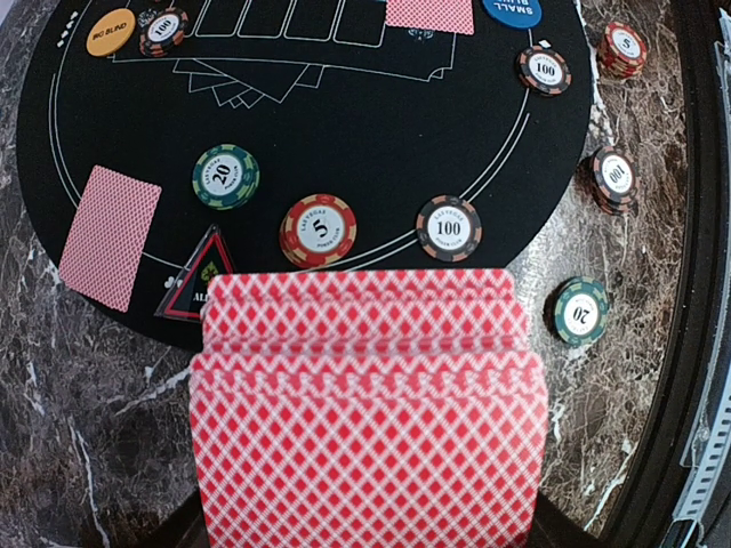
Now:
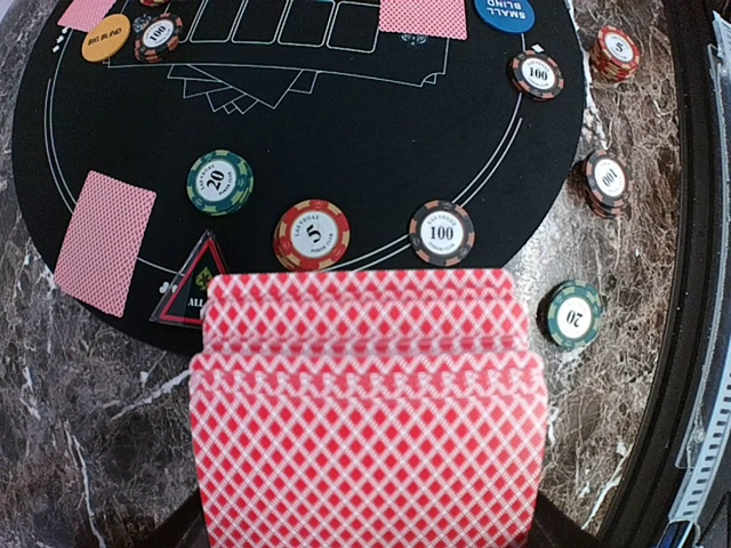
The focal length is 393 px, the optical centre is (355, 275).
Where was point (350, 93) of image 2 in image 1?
[356, 87]
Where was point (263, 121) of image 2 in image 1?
[269, 115]
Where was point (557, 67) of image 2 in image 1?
[565, 63]
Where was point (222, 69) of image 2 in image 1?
[228, 63]
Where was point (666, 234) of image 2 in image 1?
[673, 231]
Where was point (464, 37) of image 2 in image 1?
[471, 32]
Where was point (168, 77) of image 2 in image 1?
[173, 71]
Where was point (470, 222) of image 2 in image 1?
[477, 217]
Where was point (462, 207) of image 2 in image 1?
[469, 202]
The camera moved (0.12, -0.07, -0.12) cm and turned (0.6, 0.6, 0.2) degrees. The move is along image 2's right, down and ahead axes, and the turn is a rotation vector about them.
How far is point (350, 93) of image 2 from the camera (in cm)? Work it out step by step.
Same point in image 1: (356, 87)
Lens distortion: too large to triangulate
Depth by eye ≈ 23.7 cm
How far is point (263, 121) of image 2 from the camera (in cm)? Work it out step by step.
Same point in image 1: (269, 115)
Lens distortion: too large to triangulate
Depth by eye ≈ 23.6 cm
